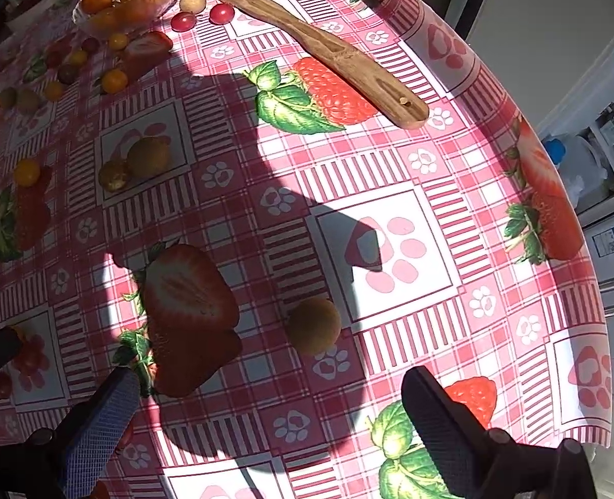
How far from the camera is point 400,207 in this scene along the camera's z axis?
176mm

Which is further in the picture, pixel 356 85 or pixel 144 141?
pixel 356 85

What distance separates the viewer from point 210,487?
5.14 inches

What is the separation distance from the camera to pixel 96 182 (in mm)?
180

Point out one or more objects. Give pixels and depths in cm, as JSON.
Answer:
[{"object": "brownish-green fruit", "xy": [314, 325], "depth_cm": 14.0}, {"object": "long wooden utensil", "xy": [312, 43], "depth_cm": 20.3}]

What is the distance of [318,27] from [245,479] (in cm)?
33.3

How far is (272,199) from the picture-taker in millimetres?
176

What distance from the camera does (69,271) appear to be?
16.1cm

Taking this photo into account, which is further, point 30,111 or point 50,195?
point 30,111

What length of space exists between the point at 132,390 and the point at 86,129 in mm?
215

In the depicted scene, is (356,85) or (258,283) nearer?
(258,283)

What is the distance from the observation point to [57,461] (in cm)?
4.4

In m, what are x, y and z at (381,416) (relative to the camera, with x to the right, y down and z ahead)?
(0.042, 0.086, 0.145)

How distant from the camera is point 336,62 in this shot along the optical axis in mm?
197

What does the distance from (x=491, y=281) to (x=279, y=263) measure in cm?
12.7

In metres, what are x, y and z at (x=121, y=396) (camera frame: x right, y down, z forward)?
(-0.061, 0.049, 0.083)

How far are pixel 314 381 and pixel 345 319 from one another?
36 mm

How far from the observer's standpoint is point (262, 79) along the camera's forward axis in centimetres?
20.1
